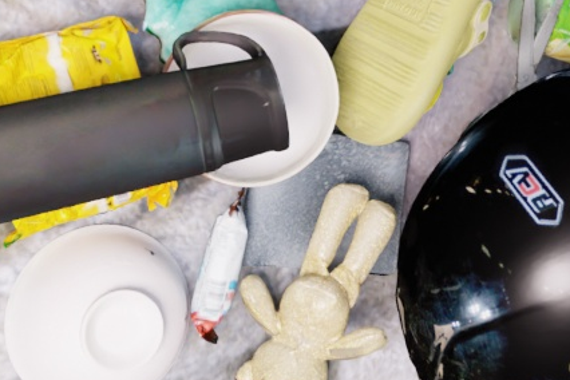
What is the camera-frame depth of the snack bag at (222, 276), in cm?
80.6
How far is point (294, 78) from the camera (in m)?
0.77
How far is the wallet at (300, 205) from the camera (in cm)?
86.1
